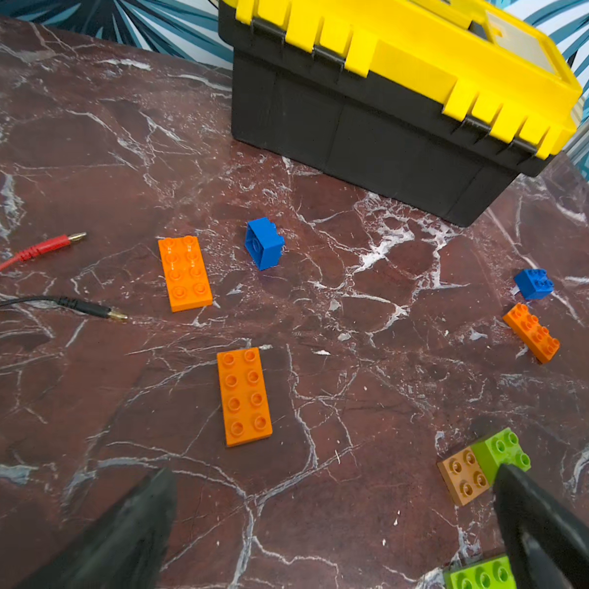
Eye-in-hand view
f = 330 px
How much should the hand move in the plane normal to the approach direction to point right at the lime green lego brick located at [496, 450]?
5.2in right and 5.3in down
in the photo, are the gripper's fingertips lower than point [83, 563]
no
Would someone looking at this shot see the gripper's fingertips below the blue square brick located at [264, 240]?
yes
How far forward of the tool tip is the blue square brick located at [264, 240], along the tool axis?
8.7in
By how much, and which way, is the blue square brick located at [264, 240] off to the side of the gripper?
2.4in left
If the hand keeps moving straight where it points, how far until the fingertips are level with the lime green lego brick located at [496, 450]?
4.7in
